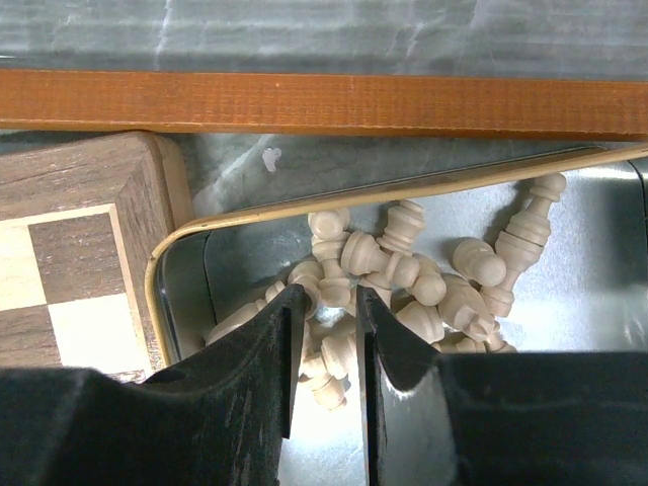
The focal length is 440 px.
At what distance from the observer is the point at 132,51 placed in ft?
0.583

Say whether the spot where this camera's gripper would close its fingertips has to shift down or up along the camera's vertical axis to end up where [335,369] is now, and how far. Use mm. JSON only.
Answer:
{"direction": "down", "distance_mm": 29}

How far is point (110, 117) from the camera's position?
0.517ft

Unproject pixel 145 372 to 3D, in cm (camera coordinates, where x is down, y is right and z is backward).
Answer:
(4.9, -6.8, -17.0)

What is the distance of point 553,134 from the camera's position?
0.495 feet

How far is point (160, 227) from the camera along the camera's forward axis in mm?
162

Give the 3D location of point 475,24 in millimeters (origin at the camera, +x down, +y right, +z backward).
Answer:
(-86, 60, -169)

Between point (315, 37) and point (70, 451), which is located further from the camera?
point (315, 37)

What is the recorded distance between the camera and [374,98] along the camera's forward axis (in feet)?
0.501

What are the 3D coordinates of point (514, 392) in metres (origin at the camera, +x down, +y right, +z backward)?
(0.011, 0.014, -0.032)

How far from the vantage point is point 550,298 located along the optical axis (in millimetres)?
180

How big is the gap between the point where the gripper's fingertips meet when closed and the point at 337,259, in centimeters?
2.0

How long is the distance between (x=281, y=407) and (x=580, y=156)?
11.0 centimetres

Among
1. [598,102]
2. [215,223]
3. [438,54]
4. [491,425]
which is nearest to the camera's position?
[491,425]

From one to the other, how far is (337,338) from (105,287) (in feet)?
0.290

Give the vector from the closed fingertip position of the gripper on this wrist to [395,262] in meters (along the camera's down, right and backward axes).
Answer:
(-0.011, 0.024, -0.009)

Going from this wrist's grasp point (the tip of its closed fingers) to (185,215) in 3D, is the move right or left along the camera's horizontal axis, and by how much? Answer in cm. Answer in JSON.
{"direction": "left", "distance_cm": 5.6}

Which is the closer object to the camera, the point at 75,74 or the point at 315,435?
the point at 75,74

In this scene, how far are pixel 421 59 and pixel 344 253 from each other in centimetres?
8.4

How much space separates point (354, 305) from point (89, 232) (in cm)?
10.1

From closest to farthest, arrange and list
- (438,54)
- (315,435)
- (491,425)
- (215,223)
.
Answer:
(491,425), (215,223), (438,54), (315,435)

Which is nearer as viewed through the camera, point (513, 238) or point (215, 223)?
point (215, 223)

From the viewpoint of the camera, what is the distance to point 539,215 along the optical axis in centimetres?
16.1

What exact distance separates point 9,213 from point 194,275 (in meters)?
0.069

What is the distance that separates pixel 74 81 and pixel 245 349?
127 millimetres

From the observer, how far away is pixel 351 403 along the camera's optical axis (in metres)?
0.191

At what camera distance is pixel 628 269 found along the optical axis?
0.176 metres
